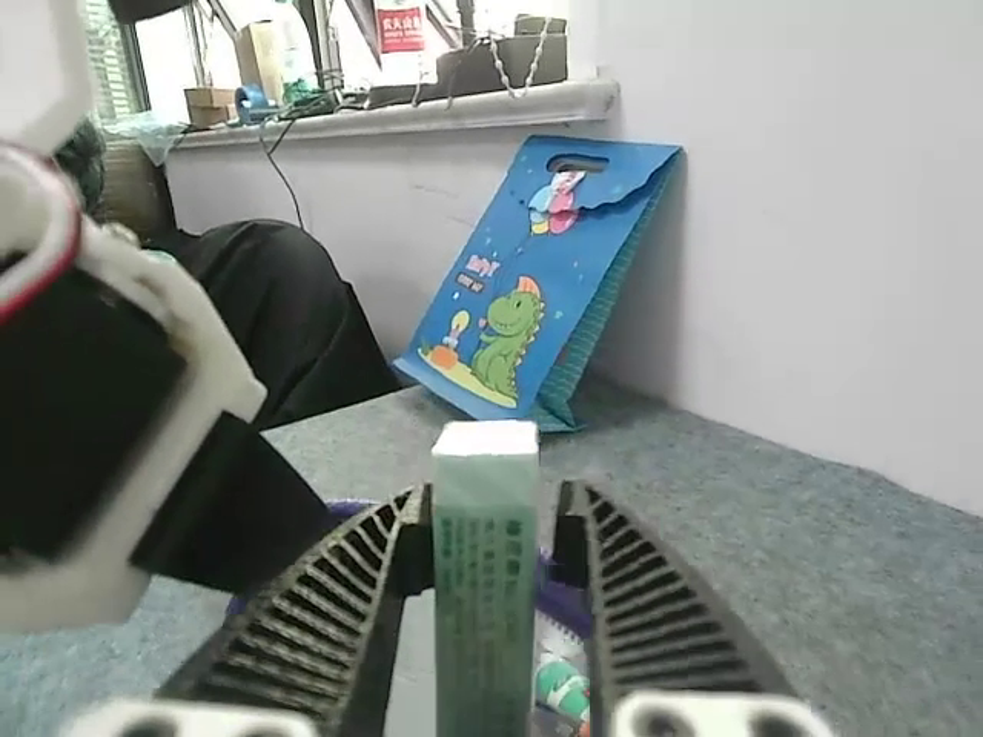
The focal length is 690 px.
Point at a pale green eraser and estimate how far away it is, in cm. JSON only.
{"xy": [484, 616], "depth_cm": 12.1}
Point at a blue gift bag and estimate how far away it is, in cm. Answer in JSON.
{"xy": [530, 277], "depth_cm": 59.4}
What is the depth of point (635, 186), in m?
0.55
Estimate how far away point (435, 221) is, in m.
0.89
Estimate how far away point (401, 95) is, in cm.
87.8
